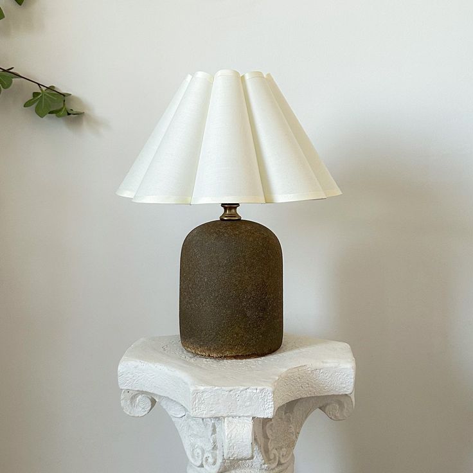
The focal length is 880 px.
(1) How far is the carved scroll volute located at column 137, row 402 from where the picture was taken? In metres, please.
Solution: 1.33
(2) Depth of the table lamp located at column 229, row 173 from the viewer? In metres, please.
Solution: 1.21
(3) Kindly provide the distance between the table lamp located at column 229, row 173 and the brown textured lamp base located at column 231, row 288. In metres, please.
Solution: 0.17
(4) Is the white plaster pedestal located at column 240, row 398 in excess of 2 m from the lens?
Solution: no
(5) Okay, the spot at pixel column 205, row 191 versus the spot at pixel column 337, row 288: which one's closer to the camera?
Solution: spot at pixel column 205, row 191
(6) What's the straight distance from the white pleated lampshade located at column 229, row 146 over to the carved scroll volute located at column 137, row 402? In metres, please.
Solution: 0.41
(7) What's the depth of the brown textured lamp base located at column 231, row 288 in this frame? In metres, please.
Solution: 1.27
(8) How far from the spot at pixel column 337, row 288 is the white plaster pedestal located at column 240, row 398? In metres, please.
Solution: 0.51
